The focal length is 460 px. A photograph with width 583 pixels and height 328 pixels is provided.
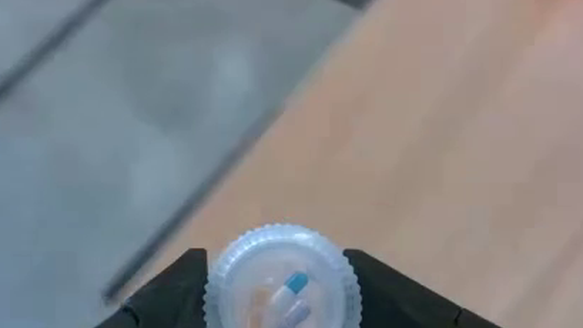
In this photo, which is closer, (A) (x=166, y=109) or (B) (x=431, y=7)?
(B) (x=431, y=7)

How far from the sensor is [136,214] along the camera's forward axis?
1231mm

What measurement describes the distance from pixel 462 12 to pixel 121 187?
1.17 meters

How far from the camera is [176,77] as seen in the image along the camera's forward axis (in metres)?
1.45

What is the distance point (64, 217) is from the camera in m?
1.24

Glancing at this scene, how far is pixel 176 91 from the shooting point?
4.653 ft

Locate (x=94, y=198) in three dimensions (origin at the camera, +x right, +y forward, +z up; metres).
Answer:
(-0.561, 1.259, -0.099)

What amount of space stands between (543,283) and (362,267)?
5.45 inches

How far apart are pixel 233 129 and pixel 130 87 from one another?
1.244ft

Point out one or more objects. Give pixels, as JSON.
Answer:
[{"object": "bluish-clear bottle", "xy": [282, 305]}]

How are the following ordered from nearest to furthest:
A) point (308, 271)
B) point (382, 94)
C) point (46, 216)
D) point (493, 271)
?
1. point (308, 271)
2. point (493, 271)
3. point (382, 94)
4. point (46, 216)

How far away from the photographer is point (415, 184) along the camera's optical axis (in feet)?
0.72

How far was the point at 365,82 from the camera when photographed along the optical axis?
24.9cm

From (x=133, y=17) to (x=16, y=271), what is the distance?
920 mm

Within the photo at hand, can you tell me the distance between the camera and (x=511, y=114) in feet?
0.77

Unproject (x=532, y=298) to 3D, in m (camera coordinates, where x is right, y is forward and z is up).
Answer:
(0.097, 0.195, -0.055)

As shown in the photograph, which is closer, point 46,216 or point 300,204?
point 300,204

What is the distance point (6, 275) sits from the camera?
1.16m
